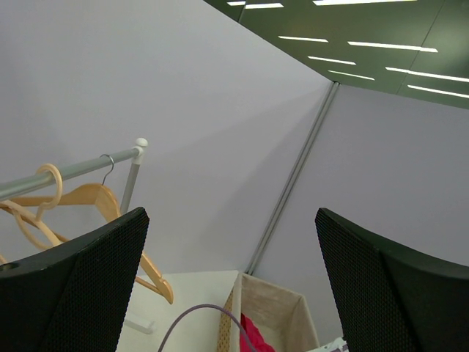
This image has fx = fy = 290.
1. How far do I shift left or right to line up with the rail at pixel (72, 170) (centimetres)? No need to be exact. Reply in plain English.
26cm to the left.
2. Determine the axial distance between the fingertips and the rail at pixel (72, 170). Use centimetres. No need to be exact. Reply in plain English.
22cm ahead.
